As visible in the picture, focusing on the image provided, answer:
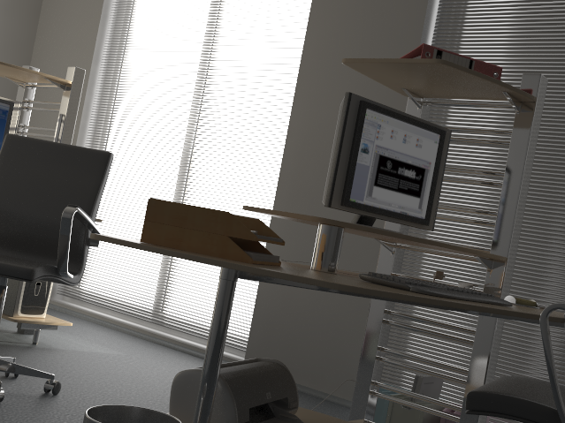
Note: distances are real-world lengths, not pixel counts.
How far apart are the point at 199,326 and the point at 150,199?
3051 mm

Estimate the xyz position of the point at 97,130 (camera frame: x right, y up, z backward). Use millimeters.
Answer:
(-1391, 612, -6018)

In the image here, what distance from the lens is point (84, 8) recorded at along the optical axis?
611cm

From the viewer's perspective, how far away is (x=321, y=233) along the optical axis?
91.0 inches

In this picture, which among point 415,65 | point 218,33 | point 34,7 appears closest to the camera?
point 415,65

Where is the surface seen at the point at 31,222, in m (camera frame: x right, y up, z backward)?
(-1.07, -0.05, -3.41)

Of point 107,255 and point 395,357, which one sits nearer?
point 395,357

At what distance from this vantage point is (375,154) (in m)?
2.59

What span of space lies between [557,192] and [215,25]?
2.64m

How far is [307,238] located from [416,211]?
5.72 ft

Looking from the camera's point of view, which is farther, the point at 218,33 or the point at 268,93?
the point at 218,33

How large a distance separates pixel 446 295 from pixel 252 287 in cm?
279

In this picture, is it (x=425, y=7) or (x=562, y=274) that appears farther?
(x=425, y=7)

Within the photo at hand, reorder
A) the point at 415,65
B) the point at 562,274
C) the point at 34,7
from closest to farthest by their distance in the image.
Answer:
the point at 415,65 < the point at 562,274 < the point at 34,7

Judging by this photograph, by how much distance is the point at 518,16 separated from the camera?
12.8 ft

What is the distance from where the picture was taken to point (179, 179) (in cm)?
540

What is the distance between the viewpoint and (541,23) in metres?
3.82

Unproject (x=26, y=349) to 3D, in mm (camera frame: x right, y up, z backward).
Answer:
(-1329, -717, -4128)

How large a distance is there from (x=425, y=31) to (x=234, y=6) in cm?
150

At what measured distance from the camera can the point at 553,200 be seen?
3647 millimetres

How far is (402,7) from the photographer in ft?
14.0

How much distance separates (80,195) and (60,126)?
4.25ft

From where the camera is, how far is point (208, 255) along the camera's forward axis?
1947 millimetres
